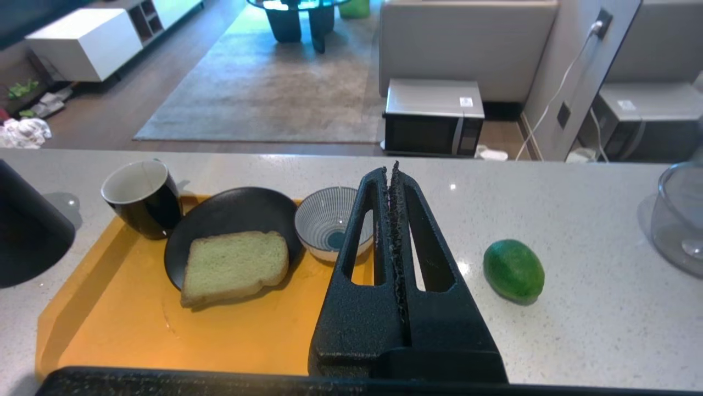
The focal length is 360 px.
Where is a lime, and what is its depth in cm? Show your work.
Location: (514, 271)
Edges: (496, 292), (532, 250)
Span in the image = √((532 - 496)² + (292 - 250)²) = 55 px
Physical span ≈ 6.8 cm
Depth = focal length × physical span / span in the image = 360 × 6.8 / 55 = 44.5 cm
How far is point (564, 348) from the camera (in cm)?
40.9
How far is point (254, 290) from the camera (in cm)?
44.6
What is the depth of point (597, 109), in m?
1.889
